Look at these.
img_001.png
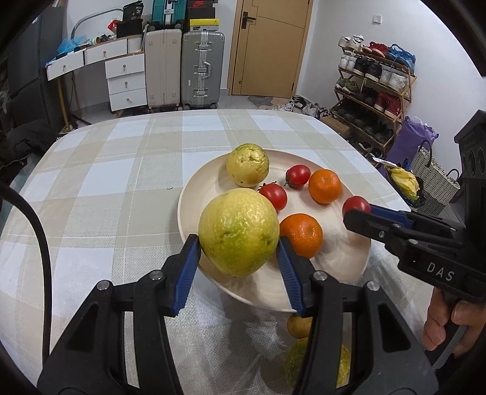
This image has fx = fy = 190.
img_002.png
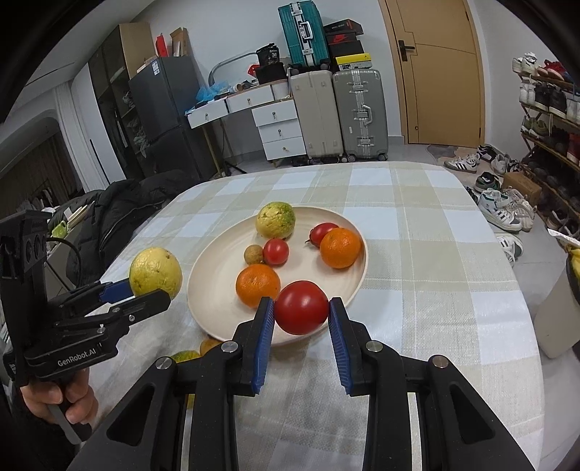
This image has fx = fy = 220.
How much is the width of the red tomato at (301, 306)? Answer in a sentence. From the image, the width of the red tomato at (301, 306) is estimated at 1.2 in.
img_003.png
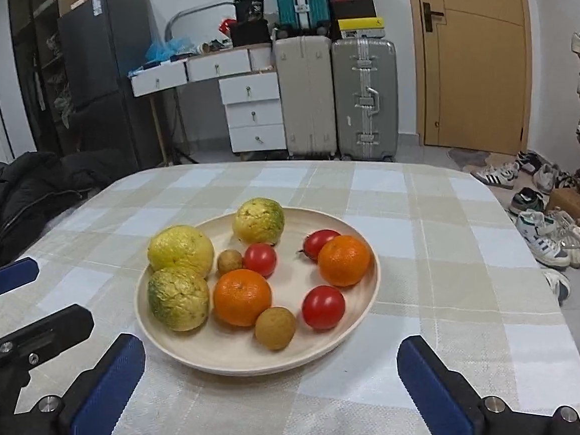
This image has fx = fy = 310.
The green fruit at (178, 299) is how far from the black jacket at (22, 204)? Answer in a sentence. The segment joining the black jacket at (22, 204) and the green fruit at (178, 299) has a length of 28.2 in.
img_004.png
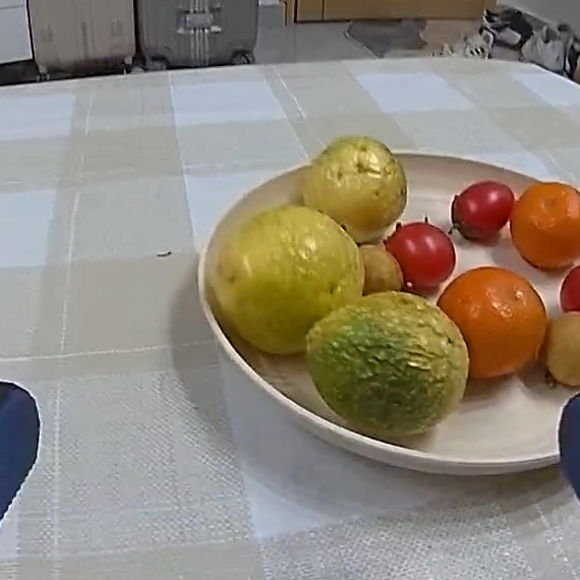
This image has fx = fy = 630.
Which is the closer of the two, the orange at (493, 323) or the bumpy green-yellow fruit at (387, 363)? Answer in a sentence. Of the two, the orange at (493, 323) and the bumpy green-yellow fruit at (387, 363), the one nearest the camera is the bumpy green-yellow fruit.
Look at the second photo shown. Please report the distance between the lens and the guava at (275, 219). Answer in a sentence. The z-distance from the camera to the guava at (275, 219) is 10.1 in.
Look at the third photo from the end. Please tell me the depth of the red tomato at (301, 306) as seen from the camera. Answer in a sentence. From the lens, the red tomato at (301, 306) is about 4.4 in away.
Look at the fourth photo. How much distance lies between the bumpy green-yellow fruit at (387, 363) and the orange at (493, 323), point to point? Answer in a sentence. The orange at (493, 323) lies at a distance from the bumpy green-yellow fruit at (387, 363) of about 2.0 in.
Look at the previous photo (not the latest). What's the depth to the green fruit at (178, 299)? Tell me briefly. The depth of the green fruit at (178, 299) is 7.9 in.
